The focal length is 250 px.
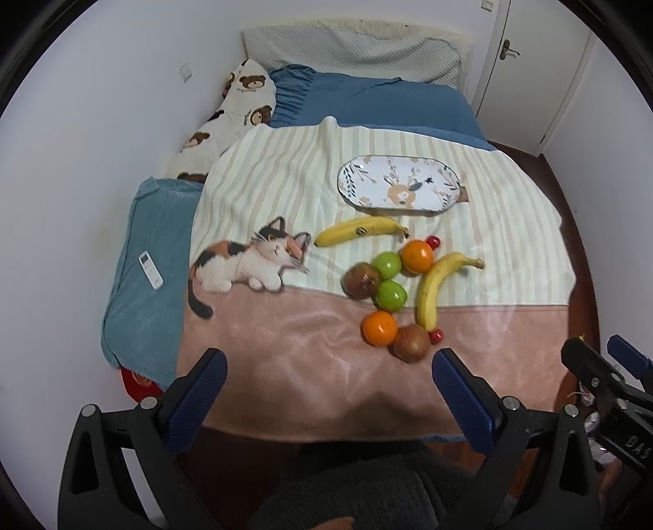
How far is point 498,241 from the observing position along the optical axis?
1.413ft

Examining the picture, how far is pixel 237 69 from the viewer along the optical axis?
1.086 metres

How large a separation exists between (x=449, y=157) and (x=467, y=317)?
1.365 feet

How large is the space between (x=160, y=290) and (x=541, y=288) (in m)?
1.097

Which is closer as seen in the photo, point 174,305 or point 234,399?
point 234,399

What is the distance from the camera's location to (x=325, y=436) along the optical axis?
1.328 ft

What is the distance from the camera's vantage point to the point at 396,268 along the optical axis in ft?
1.544

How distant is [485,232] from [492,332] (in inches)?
8.12

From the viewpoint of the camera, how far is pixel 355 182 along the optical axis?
0.552 m

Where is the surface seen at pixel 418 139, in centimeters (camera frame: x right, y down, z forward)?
(24.8, -37.2, 57.9)

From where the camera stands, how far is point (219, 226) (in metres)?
0.530

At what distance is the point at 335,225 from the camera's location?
1.639 ft

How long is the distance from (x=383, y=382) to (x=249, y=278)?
0.309 meters

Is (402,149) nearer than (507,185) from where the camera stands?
No

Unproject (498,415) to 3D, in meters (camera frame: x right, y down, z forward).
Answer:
(0.060, 0.049, 0.062)

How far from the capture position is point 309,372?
412mm

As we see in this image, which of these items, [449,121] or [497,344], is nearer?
[497,344]

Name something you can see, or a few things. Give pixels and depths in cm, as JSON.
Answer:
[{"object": "cherry tomato", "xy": [436, 335], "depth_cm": 41.9}, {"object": "teal pillow", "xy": [135, 306], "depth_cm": 70.3}, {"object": "bed", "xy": [367, 102], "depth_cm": 116.7}, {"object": "reddish-brown round fruit", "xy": [411, 343], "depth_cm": 40.4}]
